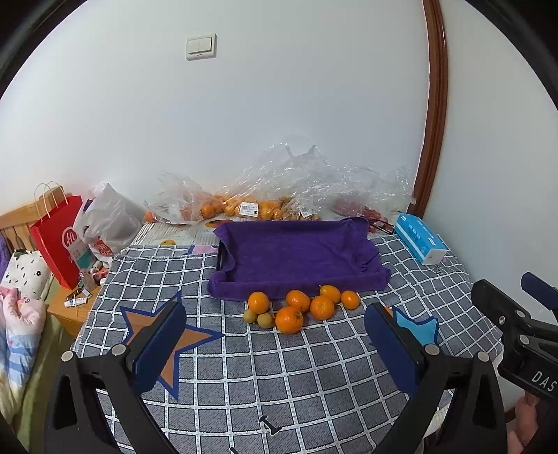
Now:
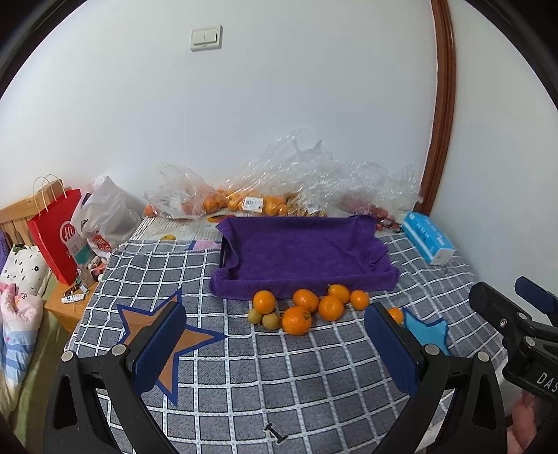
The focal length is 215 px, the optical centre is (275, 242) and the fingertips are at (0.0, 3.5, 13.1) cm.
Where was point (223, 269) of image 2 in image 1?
[220, 272]
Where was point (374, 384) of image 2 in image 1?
[364, 379]
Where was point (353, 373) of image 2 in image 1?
[343, 369]
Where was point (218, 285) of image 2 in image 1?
[216, 287]
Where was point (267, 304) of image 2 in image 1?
[261, 304]
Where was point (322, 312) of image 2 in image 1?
[313, 312]
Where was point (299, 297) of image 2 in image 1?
[291, 297]
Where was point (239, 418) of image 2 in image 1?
[236, 411]
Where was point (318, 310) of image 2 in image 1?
[310, 309]
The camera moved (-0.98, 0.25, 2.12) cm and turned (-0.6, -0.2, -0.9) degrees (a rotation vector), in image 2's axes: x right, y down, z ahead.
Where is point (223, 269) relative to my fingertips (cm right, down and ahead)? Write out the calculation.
In image 1: (220, 272)
Lens distortion: small
Without the rotation = (220, 272) rotated by (0.6, 0.2, 0.9) degrees = (220, 269)
Parallax in x = 220 - 223 = -3 px, too small to triangulate
Estimated depth ≈ 34.7 cm
Right of the camera ≈ -8.8 cm
Down from the camera ≈ 4.4 cm
From the fingertips = (right, down, depth) - fingertips = (-8.8, 4.4, 34.7) - (0.0, 3.5, 13.1) = (-8.8, 0.9, 21.6) cm
Would closing now pinch that exact spot? no
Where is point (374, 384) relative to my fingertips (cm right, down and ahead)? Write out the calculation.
In image 1: (364, 379)
Lens distortion: too large to triangulate
Estimated depth ≈ 22.3 cm
Right of the camera ≈ 13.5 cm
Down from the camera ≈ 19.3 cm
From the fingertips = (right, down, depth) - fingertips = (13.5, 19.3, 22.3) - (0.0, 3.5, 13.1) = (13.5, 15.8, 9.2) cm
Would closing now pinch that exact spot? no
